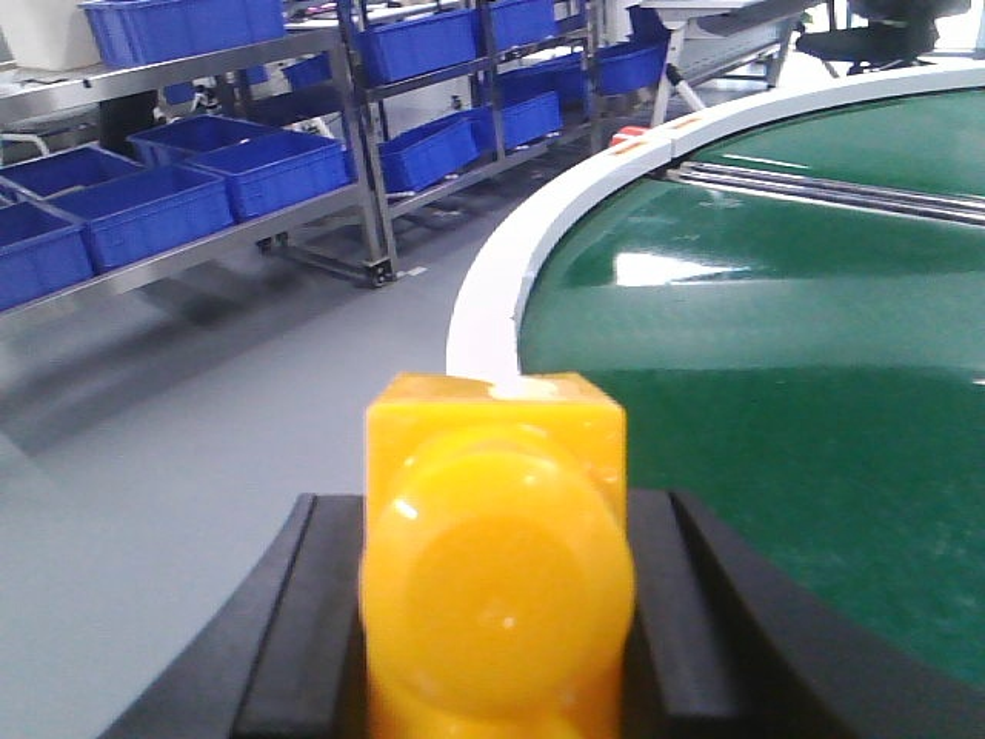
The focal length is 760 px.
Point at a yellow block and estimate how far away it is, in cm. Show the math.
Pixel: (497, 593)
Endpoints: (363, 556), (630, 556)
Size in the image = 630 − 363 = 267 px
Actual size ≈ 2.9 cm
Depth = focal length × actual size ÷ size in the image = 760 × 2.9 ÷ 267 = 8.3 cm
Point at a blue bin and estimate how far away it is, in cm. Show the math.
Pixel: (145, 214)
Endpoints: (84, 233), (224, 187)
Size in the image = √((224 − 84)² + (233 − 187)²) = 147 px
Actual size ≈ 41.8 cm
Depth = focal length × actual size ÷ size in the image = 760 × 41.8 ÷ 147 = 216.1 cm
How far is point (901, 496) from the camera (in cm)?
48.6
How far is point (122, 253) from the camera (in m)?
2.14
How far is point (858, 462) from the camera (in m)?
0.52
